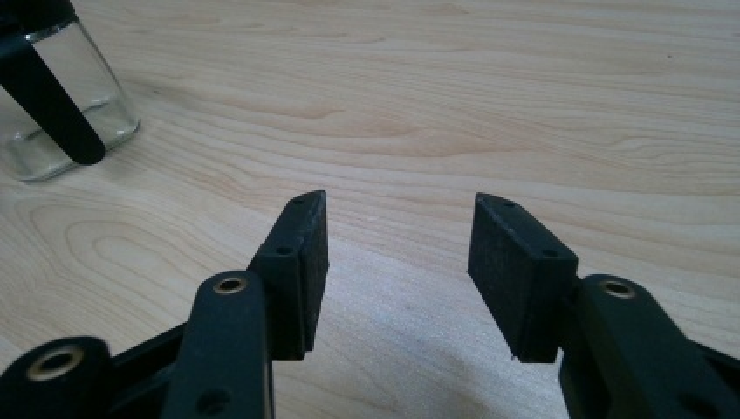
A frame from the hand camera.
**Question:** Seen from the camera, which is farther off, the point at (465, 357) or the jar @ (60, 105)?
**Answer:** The jar @ (60, 105)

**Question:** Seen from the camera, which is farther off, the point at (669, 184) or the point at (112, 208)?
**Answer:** The point at (112, 208)

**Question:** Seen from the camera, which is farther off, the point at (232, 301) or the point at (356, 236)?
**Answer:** The point at (356, 236)

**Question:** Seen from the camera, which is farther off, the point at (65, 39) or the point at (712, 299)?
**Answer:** The point at (65, 39)

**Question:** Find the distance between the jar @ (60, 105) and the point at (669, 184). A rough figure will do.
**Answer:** 283 millimetres

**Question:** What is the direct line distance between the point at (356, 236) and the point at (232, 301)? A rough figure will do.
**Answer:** 99 millimetres

